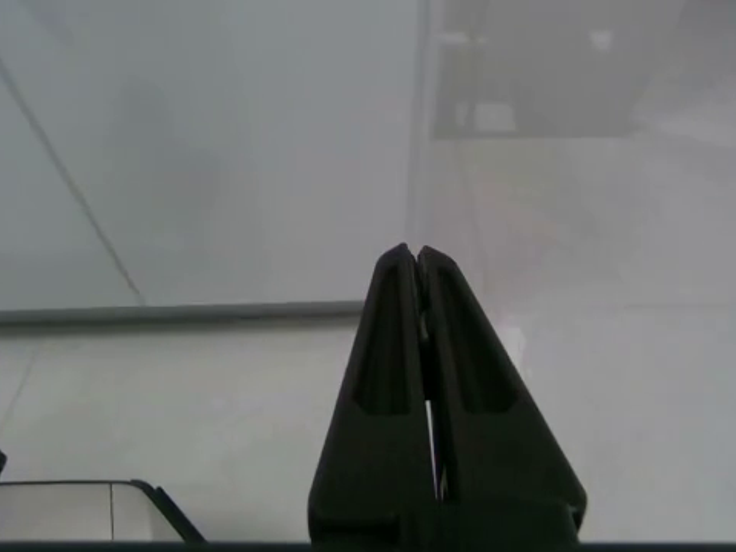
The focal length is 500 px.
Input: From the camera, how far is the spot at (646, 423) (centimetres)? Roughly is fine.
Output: 73 cm
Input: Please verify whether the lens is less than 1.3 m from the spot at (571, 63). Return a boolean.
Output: true
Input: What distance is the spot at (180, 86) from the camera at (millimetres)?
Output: 461 mm
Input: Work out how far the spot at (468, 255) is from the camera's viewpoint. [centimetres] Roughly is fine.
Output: 94 cm
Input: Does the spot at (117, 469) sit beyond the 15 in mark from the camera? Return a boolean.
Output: true
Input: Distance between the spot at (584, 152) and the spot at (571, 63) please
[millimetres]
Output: 199 mm
